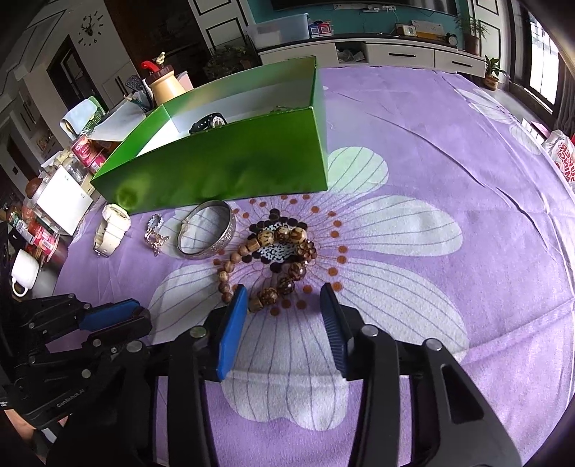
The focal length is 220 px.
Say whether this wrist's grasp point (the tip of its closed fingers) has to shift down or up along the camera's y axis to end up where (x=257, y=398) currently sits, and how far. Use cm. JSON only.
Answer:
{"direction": "down", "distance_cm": 5.9}

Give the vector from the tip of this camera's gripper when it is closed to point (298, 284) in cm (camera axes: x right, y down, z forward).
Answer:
(0.7, -0.4, 0.8)

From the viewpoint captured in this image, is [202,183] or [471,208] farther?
[202,183]

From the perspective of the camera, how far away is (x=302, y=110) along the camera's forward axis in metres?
0.118

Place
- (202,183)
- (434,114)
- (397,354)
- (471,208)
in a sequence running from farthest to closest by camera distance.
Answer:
(434,114) → (202,183) → (471,208) → (397,354)

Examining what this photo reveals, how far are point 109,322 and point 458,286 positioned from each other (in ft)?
0.837

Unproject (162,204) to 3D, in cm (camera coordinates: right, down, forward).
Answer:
(-13.4, -3.1, 21.6)

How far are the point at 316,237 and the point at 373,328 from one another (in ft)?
0.279

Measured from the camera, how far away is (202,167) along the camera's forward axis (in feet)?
0.542

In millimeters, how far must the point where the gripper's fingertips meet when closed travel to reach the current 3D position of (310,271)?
23

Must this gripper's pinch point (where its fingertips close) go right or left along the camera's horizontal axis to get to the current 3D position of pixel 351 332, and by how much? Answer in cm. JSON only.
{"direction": "right", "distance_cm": 2.6}

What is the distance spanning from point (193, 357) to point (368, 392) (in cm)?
5.7

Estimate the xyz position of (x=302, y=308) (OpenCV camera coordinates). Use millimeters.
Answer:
(11, 45, 128)

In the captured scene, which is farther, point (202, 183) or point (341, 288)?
point (202, 183)

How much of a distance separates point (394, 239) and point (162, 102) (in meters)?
0.459

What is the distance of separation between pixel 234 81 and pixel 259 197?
0.722 feet

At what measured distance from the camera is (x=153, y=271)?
176mm

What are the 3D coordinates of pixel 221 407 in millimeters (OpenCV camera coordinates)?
(-38, 106, 100)

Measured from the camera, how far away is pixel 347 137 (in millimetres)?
214

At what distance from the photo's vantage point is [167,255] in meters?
0.181

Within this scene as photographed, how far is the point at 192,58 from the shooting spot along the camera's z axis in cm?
249.9

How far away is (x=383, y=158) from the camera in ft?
0.604

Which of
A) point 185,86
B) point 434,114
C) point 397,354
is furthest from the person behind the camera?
point 185,86

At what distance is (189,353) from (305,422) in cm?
7.8

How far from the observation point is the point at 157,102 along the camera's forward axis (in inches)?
13.28

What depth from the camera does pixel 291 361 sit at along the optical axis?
4.35 inches

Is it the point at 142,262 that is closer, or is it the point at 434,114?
the point at 142,262
